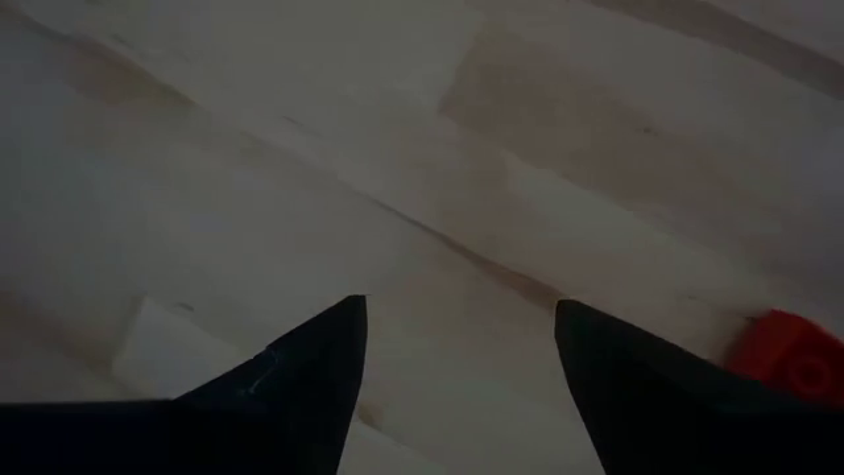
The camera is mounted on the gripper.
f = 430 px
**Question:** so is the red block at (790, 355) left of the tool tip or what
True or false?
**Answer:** False.

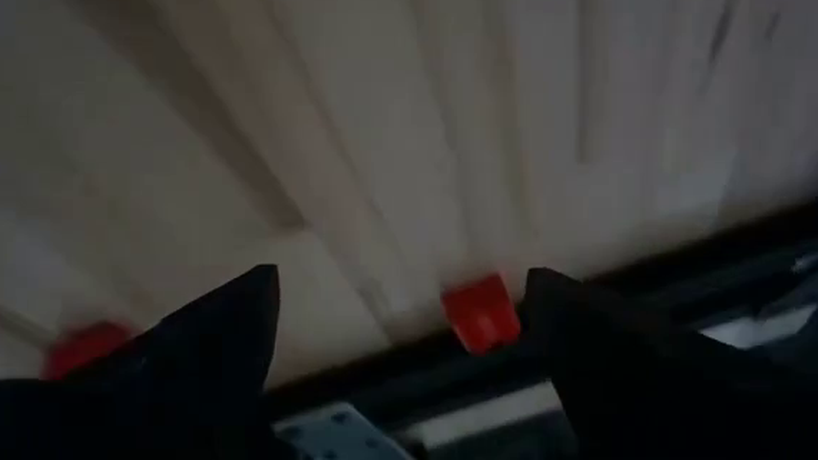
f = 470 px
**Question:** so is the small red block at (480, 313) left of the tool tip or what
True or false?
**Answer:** False.

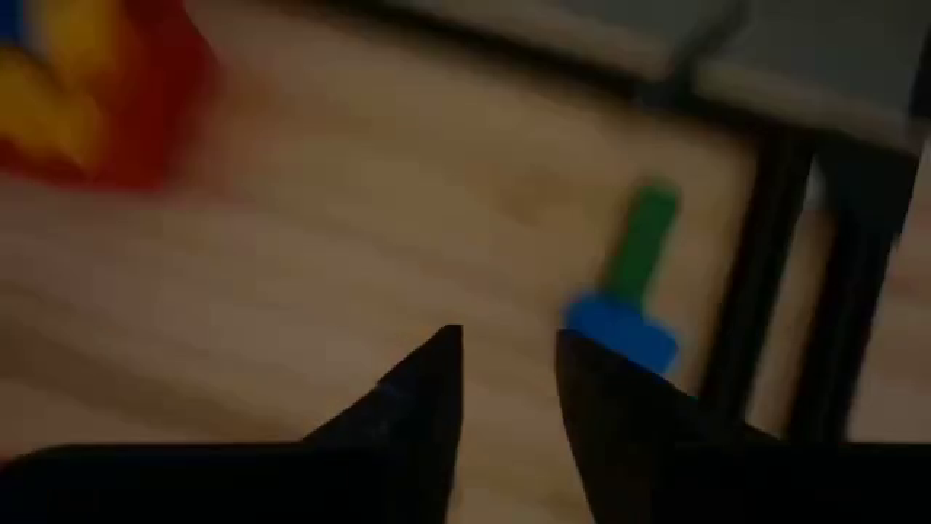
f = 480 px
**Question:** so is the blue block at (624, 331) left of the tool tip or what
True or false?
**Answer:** False.

